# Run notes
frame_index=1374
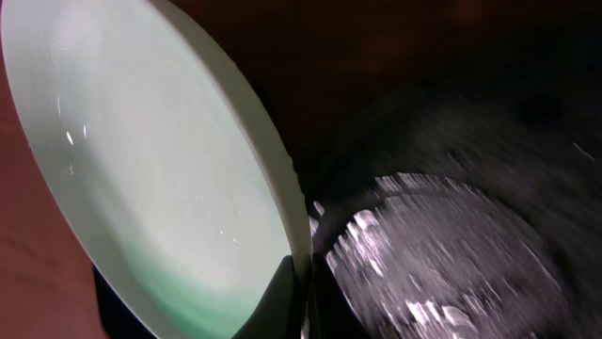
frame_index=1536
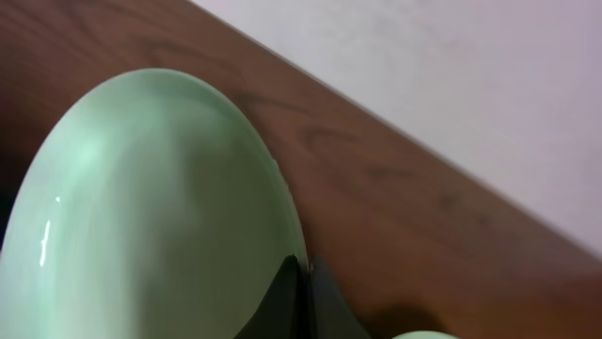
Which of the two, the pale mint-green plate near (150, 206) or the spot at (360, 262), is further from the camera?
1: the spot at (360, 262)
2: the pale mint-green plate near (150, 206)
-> 1: the spot at (360, 262)
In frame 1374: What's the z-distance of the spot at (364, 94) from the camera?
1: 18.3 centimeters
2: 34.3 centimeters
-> 1: 18.3 centimeters
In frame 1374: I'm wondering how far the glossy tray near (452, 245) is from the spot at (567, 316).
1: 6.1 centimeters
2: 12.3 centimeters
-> 1: 6.1 centimeters
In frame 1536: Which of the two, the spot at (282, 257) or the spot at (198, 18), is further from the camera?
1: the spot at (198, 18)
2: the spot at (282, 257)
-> 1: the spot at (198, 18)
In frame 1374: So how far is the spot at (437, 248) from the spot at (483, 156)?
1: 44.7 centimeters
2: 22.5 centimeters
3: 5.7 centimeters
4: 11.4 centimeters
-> 3: 5.7 centimeters
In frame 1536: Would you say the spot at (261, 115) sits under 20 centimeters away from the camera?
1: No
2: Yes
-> 1: No
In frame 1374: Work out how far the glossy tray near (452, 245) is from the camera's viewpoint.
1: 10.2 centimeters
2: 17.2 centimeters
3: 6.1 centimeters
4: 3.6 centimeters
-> 2: 17.2 centimeters
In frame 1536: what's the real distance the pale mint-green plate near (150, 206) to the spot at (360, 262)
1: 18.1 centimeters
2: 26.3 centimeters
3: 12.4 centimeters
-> 2: 26.3 centimeters
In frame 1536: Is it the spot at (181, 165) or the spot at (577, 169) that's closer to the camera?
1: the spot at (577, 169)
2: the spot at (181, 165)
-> 2: the spot at (181, 165)
